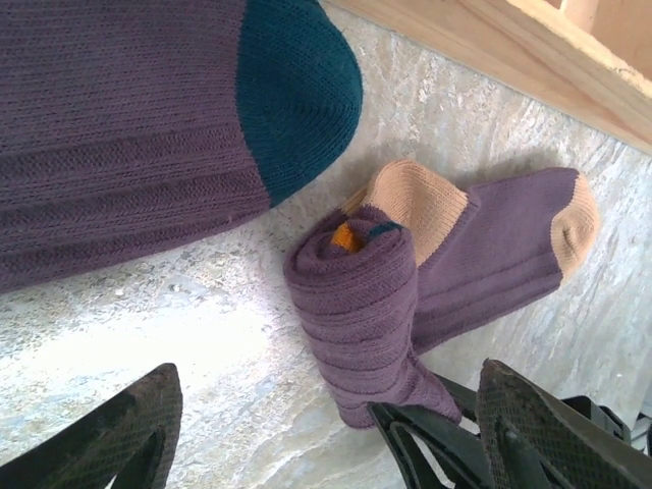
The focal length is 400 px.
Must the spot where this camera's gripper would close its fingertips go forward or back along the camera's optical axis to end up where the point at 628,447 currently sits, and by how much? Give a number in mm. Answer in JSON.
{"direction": "back", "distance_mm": 38}

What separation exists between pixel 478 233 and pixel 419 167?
0.058 meters

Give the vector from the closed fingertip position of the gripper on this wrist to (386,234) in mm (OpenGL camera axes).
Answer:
(19, 37, -35)

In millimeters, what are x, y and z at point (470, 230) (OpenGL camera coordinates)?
(70, 8, -193)

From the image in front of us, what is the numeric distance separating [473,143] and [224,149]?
0.129 metres

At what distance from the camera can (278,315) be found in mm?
156

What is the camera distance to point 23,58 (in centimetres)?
8.9

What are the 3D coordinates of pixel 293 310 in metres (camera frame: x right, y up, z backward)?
(-0.012, -0.025, -0.159)

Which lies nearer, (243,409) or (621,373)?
(243,409)

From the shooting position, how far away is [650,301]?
39.2cm

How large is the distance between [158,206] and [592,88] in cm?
18.4

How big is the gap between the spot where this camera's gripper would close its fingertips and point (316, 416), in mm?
97

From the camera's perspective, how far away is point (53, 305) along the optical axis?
0.372ft

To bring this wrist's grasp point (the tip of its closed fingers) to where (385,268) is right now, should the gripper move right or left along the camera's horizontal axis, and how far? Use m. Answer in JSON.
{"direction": "right", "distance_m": 0.018}

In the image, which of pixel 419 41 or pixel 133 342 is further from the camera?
pixel 419 41

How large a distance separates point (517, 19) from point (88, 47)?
12.1 centimetres

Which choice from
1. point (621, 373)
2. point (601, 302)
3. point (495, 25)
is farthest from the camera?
point (621, 373)

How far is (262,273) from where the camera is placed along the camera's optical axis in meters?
0.148

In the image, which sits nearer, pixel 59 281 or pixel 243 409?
pixel 59 281

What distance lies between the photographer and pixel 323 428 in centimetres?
18.6

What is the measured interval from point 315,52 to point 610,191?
0.274m

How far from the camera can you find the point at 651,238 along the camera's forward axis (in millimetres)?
352

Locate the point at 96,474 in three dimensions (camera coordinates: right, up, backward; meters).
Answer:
(-0.036, -0.036, -0.062)

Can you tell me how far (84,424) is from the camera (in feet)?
0.213

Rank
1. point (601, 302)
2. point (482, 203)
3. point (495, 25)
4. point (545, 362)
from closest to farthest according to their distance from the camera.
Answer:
1. point (495, 25)
2. point (482, 203)
3. point (545, 362)
4. point (601, 302)

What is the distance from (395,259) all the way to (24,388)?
0.382ft

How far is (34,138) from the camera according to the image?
0.303 ft
